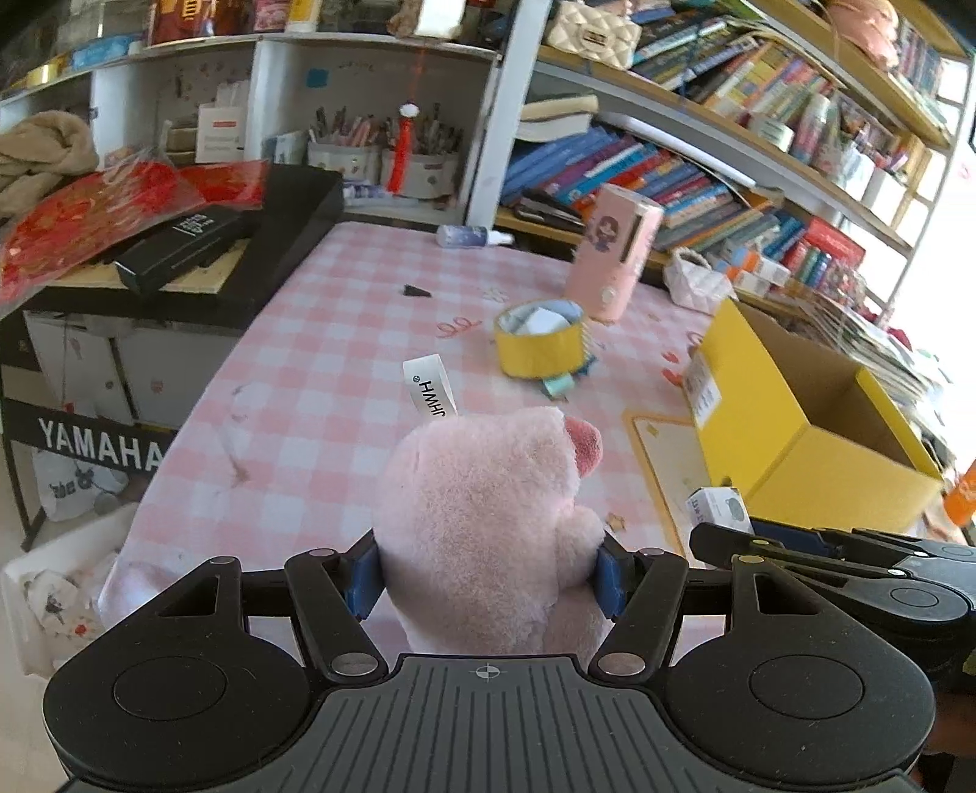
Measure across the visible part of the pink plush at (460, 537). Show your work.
True size ≈ 6.0 cm
Edges: (376, 540), (603, 533)
Apparent size = √((603 − 376)² + (540 − 533)²) = 227 px
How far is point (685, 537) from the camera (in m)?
0.32
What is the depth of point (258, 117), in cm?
57.8
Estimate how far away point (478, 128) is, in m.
0.59
